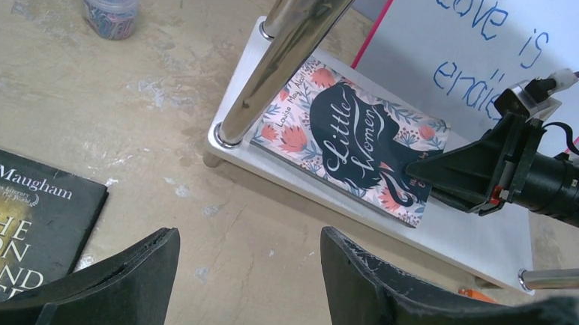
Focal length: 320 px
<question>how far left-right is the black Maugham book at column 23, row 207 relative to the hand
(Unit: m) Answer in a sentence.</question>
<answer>For the fingers to line up with the black Maugham book at column 23, row 207, the hand should shift 0.203 metres left.</answer>
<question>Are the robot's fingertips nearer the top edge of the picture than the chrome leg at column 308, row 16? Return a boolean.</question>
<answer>False.</answer>
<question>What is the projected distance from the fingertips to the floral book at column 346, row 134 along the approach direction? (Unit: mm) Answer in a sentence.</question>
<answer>The forward offset of the floral book at column 346, row 134 from the gripper's fingertips along the tool axis is 191 millimetres.</answer>
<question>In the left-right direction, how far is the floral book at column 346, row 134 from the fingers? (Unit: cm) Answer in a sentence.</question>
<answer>The left-right offset of the floral book at column 346, row 134 with respect to the end effector is 9.5 centimetres right.</answer>
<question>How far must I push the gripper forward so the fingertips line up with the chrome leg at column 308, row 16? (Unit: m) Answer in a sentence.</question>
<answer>Moving straight along its axis, the tool tip reaches the level of the chrome leg at column 308, row 16 after 0.104 metres.</answer>
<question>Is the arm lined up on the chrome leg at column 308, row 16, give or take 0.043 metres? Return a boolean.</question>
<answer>false</answer>
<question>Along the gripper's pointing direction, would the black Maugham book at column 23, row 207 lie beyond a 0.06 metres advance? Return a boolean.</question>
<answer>true</answer>
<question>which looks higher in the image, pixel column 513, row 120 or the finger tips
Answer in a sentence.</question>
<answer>In the image, pixel column 513, row 120 appears higher than the finger tips.</answer>
